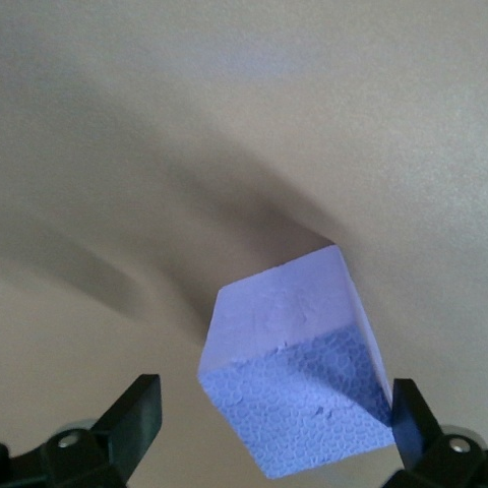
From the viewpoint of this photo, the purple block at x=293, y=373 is 13 cm away.
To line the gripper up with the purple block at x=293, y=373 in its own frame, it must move 2 cm up.
